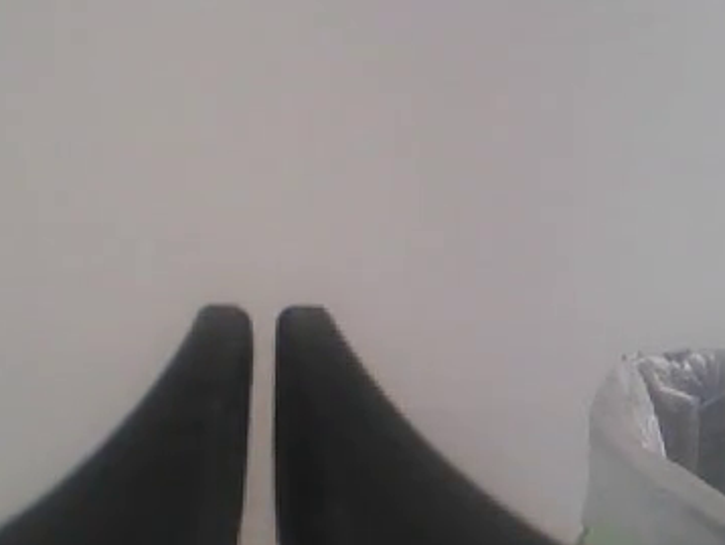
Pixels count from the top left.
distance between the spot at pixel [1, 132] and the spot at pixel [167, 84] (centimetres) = 10.8
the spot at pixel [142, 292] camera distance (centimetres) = 67.6
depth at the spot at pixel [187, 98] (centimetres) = 63.2
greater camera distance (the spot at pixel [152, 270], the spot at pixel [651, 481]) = spot at pixel [152, 270]
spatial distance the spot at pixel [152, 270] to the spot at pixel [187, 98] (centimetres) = 12.2
